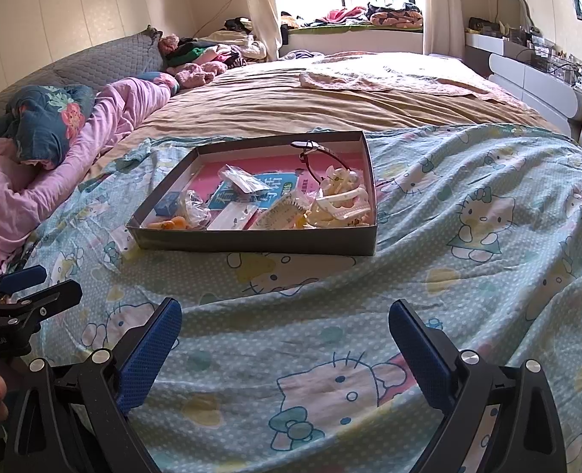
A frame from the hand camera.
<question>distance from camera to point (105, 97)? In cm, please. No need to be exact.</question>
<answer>The camera is 73 centimetres from point (105, 97).</answer>
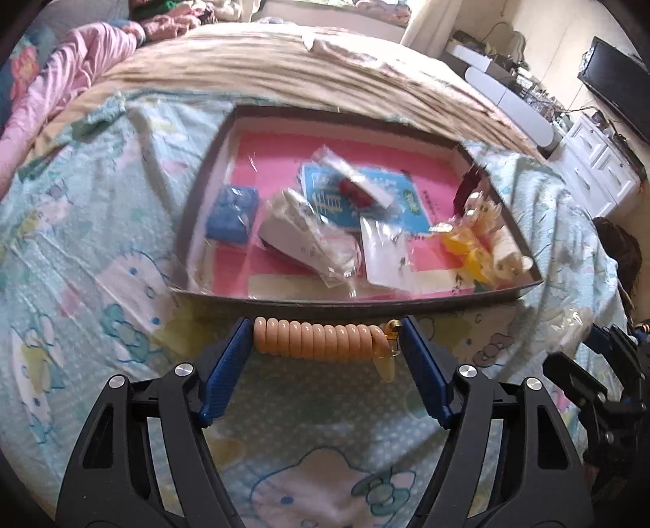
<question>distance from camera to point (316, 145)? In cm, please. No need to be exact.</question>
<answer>The camera is 26 centimetres from point (316, 145).</answer>
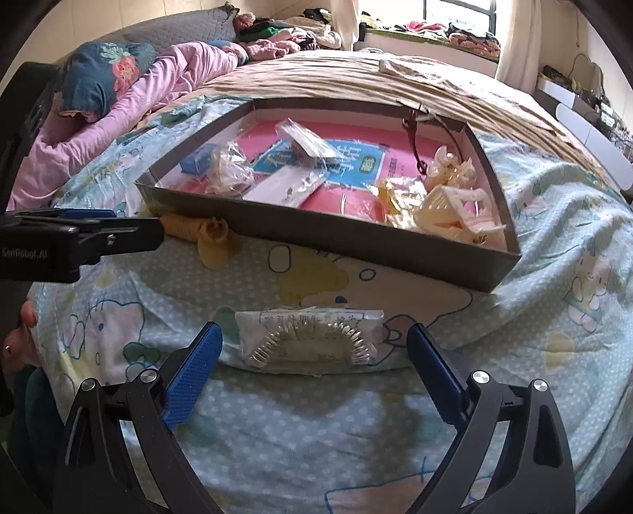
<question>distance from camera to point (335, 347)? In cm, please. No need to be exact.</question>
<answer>The camera is 10 centimetres from point (335, 347).</answer>
